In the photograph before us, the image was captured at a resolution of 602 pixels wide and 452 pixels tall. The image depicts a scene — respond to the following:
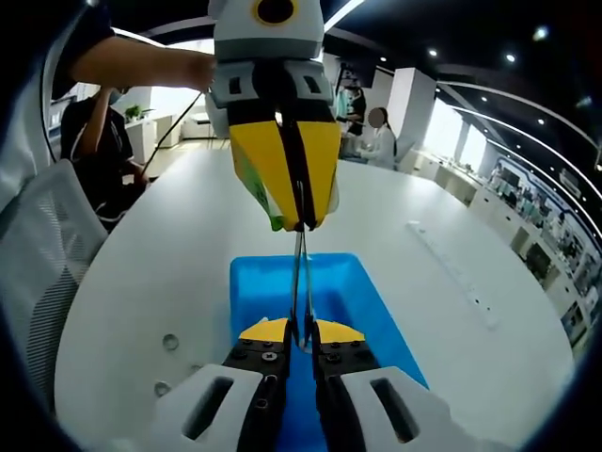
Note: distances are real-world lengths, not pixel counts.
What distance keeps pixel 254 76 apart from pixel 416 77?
432.9 centimetres

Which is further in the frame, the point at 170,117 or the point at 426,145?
the point at 426,145

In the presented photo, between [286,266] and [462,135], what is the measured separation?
565.8 centimetres

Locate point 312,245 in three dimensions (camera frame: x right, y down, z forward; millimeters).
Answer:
(14, 21, 285)

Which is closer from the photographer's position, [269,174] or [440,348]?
[269,174]

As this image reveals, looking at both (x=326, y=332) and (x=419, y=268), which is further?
(x=419, y=268)

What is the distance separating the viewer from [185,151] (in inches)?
112.27

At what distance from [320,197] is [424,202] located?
0.624m

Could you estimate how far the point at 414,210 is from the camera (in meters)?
0.481

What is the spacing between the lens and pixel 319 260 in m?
0.188

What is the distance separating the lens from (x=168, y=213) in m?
0.281

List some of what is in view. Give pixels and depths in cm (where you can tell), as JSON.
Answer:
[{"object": "container", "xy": [356, 312], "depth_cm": 17.6}, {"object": "tweezers", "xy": [299, 273]}]

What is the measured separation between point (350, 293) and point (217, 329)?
0.441ft

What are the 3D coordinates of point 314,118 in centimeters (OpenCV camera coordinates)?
(0.6, -5.6, 8.8)

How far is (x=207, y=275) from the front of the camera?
0.669 ft

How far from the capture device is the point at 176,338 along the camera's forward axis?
13.4 cm

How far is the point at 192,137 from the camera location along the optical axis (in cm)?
341.9

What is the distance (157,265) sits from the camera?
0.636 ft
